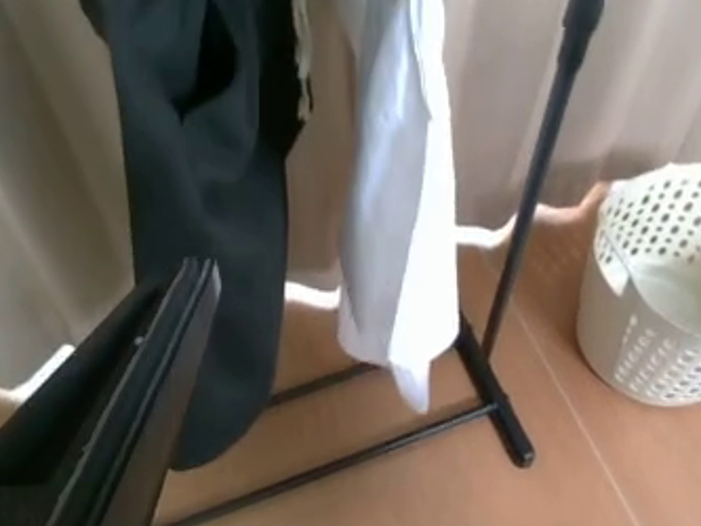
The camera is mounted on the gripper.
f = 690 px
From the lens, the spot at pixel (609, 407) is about 125 cm away.
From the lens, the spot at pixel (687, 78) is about 126 cm away.
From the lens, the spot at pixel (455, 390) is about 130 cm away.
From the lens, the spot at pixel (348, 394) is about 131 cm away.
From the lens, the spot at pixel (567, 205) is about 149 cm away.
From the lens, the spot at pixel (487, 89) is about 113 cm away.
